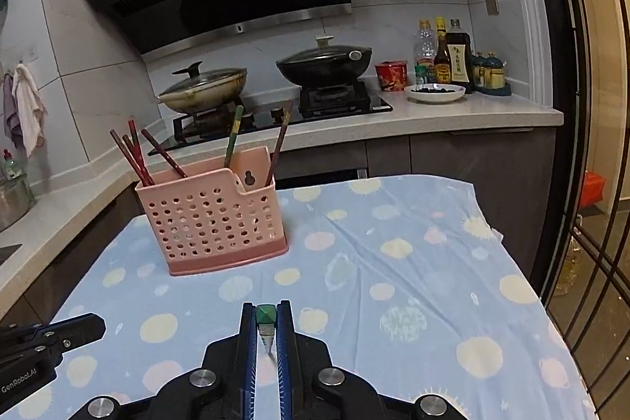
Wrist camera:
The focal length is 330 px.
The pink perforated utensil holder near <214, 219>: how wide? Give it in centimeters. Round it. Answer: about 18 cm
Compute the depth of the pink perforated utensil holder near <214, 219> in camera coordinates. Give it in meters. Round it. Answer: about 0.44 m
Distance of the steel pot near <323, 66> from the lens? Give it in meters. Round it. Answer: about 0.87 m
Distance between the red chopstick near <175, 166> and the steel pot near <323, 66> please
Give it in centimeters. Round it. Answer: about 64 cm
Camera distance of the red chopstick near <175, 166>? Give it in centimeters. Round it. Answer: about 46 cm
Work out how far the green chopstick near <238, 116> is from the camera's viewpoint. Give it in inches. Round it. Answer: about 17 in
